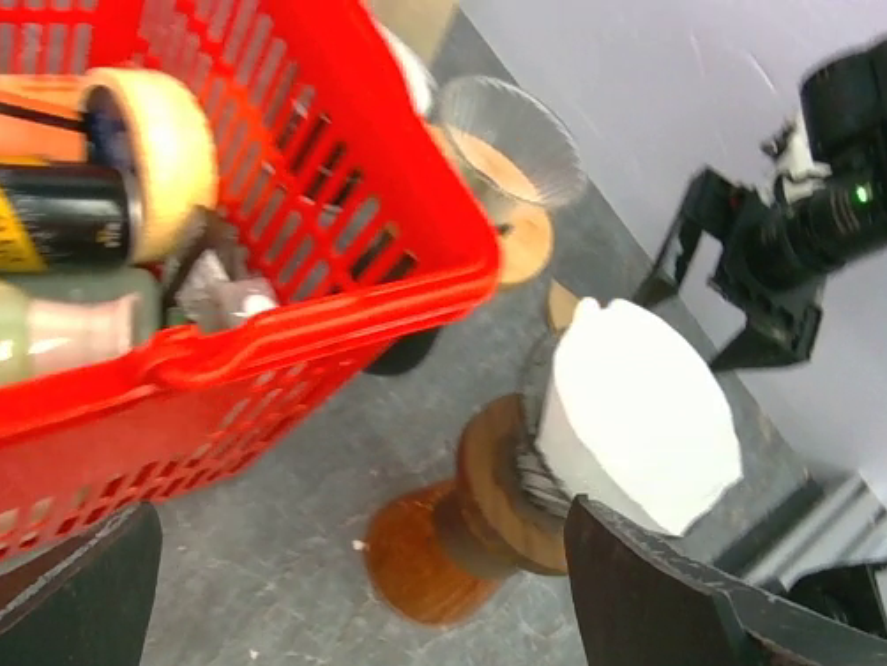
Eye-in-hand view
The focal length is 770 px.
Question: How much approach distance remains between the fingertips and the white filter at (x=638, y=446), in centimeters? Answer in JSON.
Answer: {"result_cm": 11.4}

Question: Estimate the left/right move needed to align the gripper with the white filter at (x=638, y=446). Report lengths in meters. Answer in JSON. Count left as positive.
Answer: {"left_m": -0.113}

